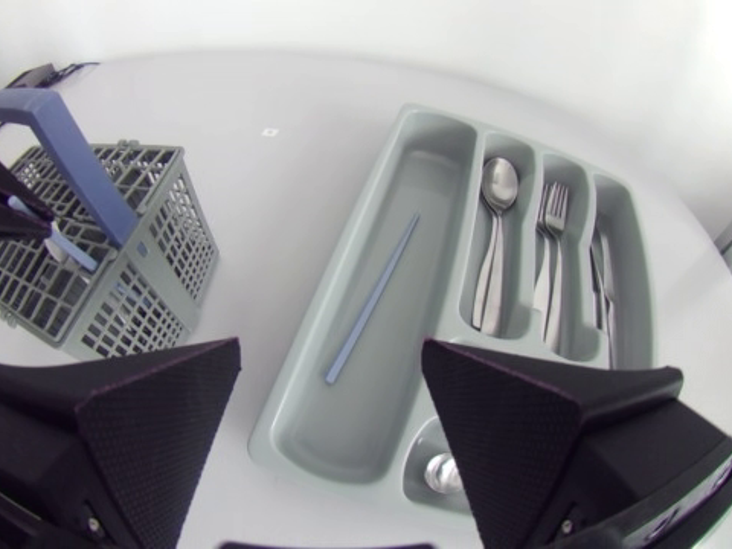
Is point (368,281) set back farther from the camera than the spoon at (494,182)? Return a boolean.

False

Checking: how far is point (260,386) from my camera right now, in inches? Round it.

Around 9 in.

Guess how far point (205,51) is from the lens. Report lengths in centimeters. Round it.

Roughly 56 cm.

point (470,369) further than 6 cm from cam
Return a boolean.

True

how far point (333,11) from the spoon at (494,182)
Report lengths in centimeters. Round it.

Approximately 43 cm.

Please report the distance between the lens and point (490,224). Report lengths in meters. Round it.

0.32 m, roughly.

